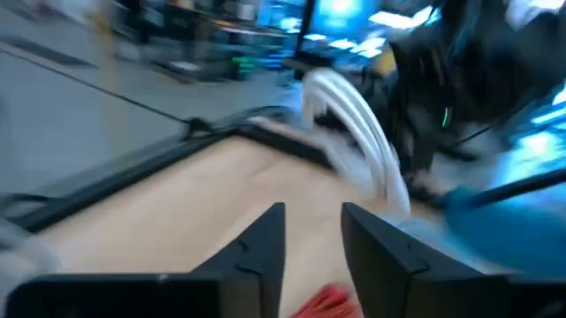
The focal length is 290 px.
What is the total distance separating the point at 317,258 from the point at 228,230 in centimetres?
12.4

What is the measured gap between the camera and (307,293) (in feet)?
1.05

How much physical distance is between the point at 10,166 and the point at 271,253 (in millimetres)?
2316

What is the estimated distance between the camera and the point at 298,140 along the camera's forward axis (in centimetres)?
71.6

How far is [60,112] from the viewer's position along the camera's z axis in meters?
2.49

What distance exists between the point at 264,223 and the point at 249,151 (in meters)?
0.54

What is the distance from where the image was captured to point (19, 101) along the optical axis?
8.148 feet

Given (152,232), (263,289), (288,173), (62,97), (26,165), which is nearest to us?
(263,289)

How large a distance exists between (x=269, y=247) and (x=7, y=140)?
104.15 inches

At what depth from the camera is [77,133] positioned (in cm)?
223.0

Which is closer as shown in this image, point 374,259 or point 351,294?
point 374,259

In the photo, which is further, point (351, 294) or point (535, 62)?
point (351, 294)

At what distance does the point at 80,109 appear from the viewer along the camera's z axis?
2.65 metres

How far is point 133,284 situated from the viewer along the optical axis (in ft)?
0.12

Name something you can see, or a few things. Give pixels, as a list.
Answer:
- white coil (355, 132)

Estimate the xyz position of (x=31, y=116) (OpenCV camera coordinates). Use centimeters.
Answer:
(-205.8, -37.7, 229.6)

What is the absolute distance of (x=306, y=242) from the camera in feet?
1.31

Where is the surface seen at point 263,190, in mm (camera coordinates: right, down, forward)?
(-37, 48, 495)
